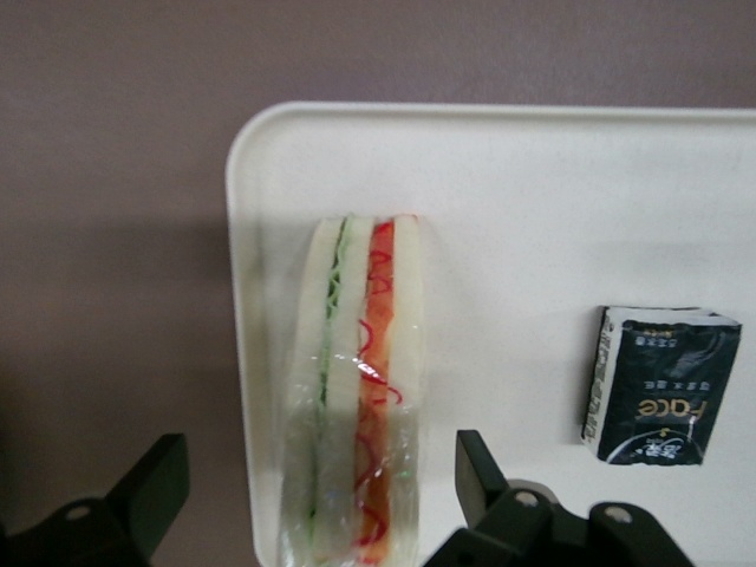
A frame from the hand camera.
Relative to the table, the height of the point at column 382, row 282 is 5 centimetres.
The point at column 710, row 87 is 0 centimetres above the table.
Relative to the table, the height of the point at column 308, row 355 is 8 centimetres.
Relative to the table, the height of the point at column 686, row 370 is 2 centimetres.
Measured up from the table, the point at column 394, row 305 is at 6 centimetres.
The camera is 22 centimetres above the table.
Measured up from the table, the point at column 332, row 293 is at 6 centimetres.
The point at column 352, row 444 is 9 centimetres above the table.
